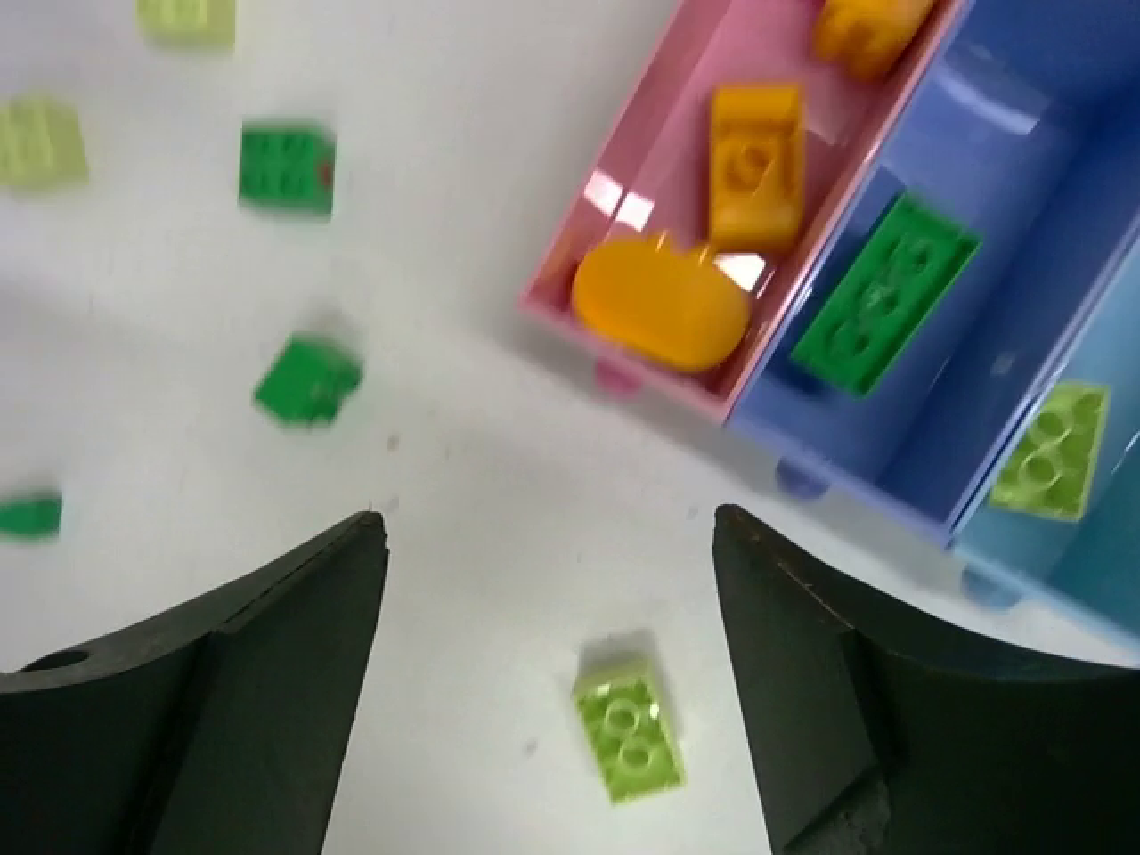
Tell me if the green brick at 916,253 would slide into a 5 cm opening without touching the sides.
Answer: Yes
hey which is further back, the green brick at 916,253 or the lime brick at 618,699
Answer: lime brick
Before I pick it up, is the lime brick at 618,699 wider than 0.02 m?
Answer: Yes
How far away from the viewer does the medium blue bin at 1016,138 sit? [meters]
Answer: 0.260
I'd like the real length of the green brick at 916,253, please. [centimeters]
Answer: 6.6
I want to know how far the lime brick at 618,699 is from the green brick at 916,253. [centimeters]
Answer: 19.6
